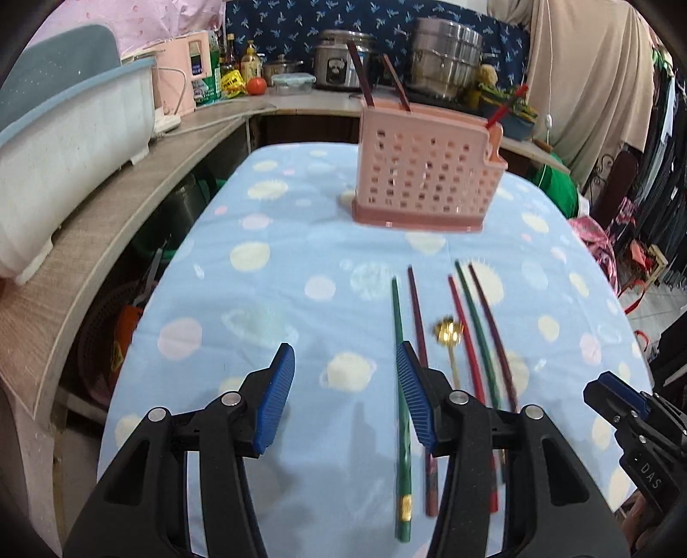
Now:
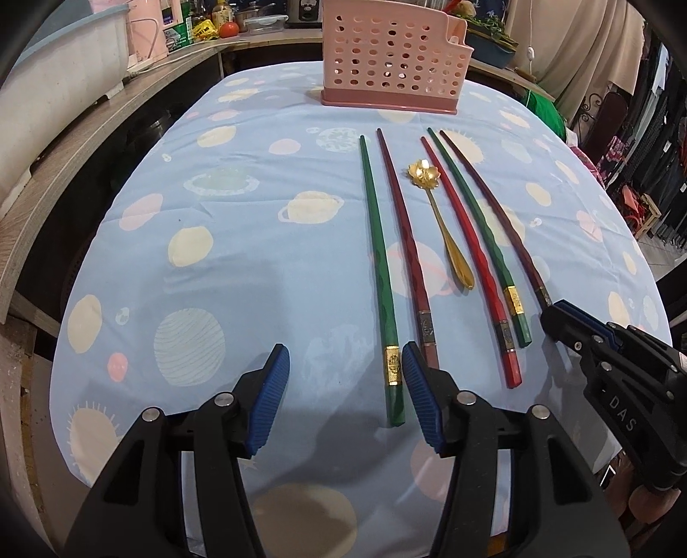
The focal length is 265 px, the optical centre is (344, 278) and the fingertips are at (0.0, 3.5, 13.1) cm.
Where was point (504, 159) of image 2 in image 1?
[522, 291]
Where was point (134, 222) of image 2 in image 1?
[175, 351]
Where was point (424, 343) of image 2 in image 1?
[430, 490]
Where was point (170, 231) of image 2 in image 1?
[216, 377]
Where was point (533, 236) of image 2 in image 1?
[535, 381]
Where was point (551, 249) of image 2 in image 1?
[548, 390]
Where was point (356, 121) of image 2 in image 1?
[387, 252]
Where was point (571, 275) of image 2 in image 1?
[561, 411]
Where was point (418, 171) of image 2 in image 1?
[445, 335]
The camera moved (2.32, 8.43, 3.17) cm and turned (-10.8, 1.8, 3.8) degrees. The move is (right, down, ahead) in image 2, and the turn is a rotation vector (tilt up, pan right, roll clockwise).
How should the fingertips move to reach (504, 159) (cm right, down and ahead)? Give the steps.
Match in image 1: (522, 291)
Lens distortion: too large to triangulate
Depth by eye: about 23.5 cm
Right of the camera: about 17.9 cm
Down from the camera: about -13.4 cm
Offset = (right, down, depth) - fingertips = (17.9, -13.4, 23.5) - (0.0, 3.5, 13.1) = (17.9, -16.9, 10.4) cm
Between the fingers? no
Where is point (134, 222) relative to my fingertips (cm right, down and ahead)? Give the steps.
Match in image 1: (175, 351)
Lens distortion: too large to triangulate
Depth by eye: about 16.7 cm
Right of the camera: about -17.7 cm
Down from the camera: about -4.7 cm
Offset = (right, down, depth) - fingertips = (-17.7, -4.7, 16.7) - (0.0, 3.5, 13.1) = (-17.7, -8.2, 3.6) cm
Between the fingers? no
